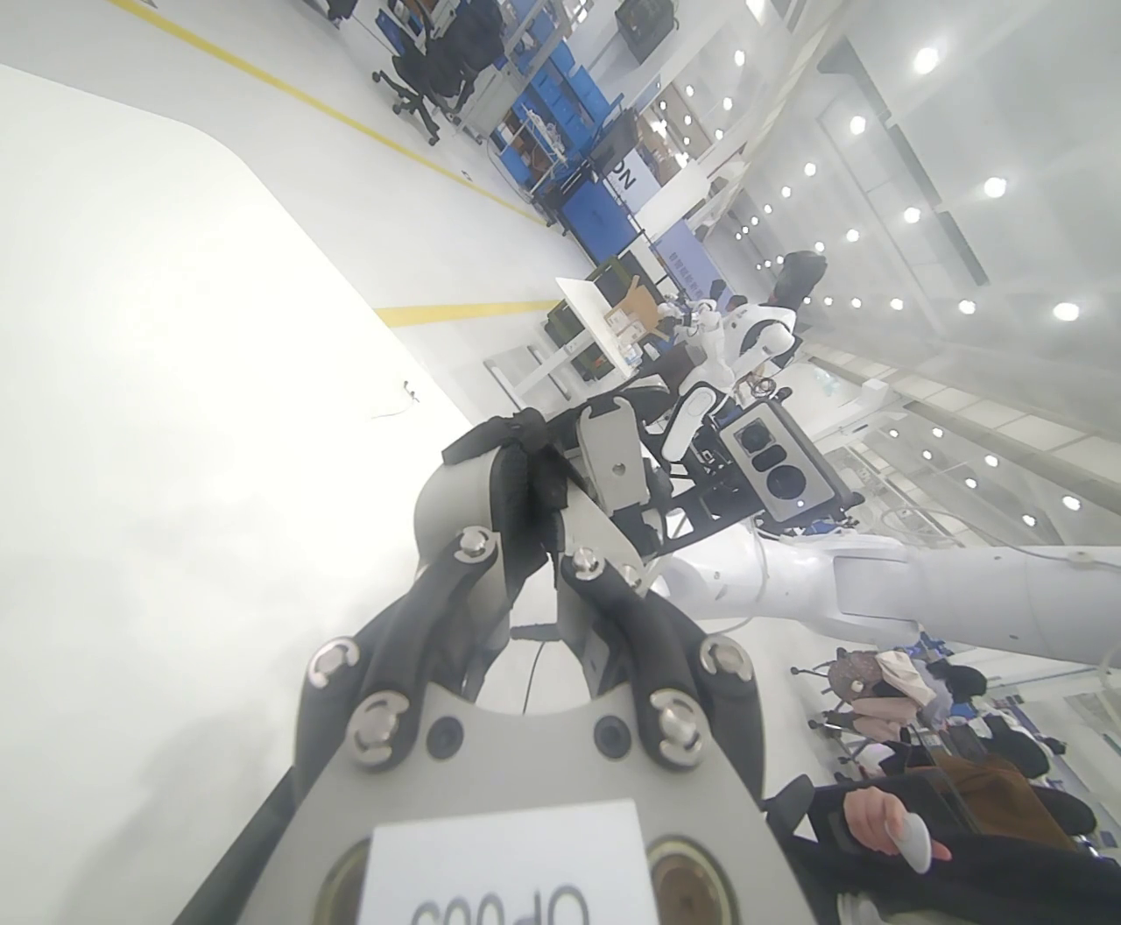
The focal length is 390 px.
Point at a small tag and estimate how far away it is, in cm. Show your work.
Pixel: (566, 865)
Edge pixels: (369, 862), (646, 862)
Size in pixels = 646 - 369 = 277 px
Actual size ≈ 3.4 cm
Depth = focal length × actual size / size in pixels = 390 × 3.4 / 277 = 4.8 cm
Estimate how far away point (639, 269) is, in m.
3.12
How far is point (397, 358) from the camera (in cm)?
54.2
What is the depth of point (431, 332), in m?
1.93
